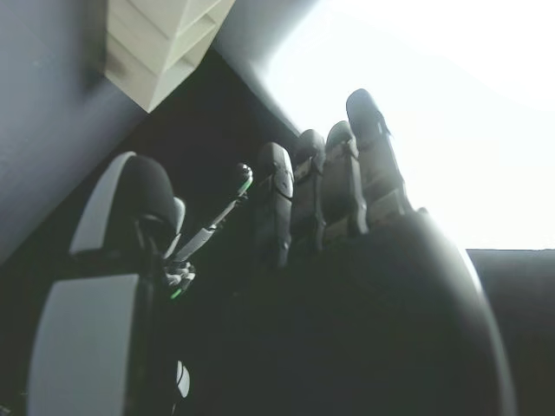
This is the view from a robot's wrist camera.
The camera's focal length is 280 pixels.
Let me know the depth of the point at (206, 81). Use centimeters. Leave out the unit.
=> 72.7
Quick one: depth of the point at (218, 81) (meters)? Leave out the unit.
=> 0.727
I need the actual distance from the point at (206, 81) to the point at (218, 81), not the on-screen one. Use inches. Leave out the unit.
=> 1.2
